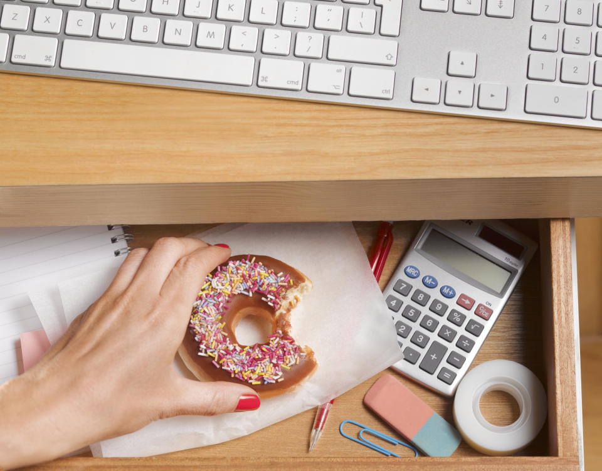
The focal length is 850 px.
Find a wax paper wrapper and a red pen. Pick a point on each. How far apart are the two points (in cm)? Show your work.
Wax paper wrapper: at (313, 320), depth: about 54.4 cm
Red pen: at (377, 269), depth: about 55.3 cm
Offset across the image: about 5.2 cm
Depth offset = 55.3 - 54.4 = 0.9 cm
Total distance = sqrt(offset across the image^2 + depth offset^2) = sqrt(5.2^2 + 0.9^2) = 5.3 cm
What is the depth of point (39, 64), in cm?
43.9
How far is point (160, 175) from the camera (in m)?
0.432
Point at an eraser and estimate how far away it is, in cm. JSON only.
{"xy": [411, 417], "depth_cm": 52.5}
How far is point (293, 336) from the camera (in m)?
0.538
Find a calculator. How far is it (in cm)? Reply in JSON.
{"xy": [453, 295], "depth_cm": 54.1}
